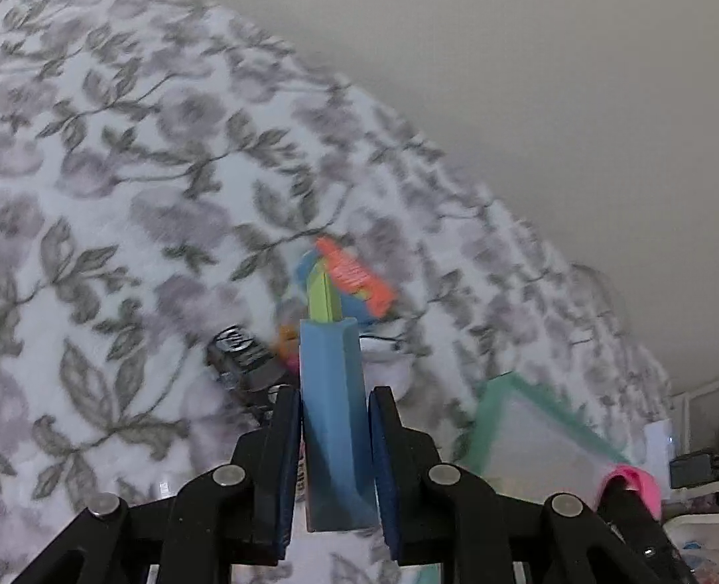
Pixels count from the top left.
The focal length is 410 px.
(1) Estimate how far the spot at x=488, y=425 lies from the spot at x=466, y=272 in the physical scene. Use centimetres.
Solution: ~15.2 cm
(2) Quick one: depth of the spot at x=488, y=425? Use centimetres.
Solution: ~29.2 cm
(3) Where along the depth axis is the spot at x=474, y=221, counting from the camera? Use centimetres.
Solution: ~42.6 cm
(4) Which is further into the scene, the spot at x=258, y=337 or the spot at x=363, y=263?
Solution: The spot at x=363, y=263
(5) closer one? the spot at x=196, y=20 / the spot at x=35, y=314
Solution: The spot at x=35, y=314
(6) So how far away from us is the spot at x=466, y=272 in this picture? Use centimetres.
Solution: ~38.3 cm
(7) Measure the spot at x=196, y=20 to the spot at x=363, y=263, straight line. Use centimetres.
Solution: ~36.3 cm
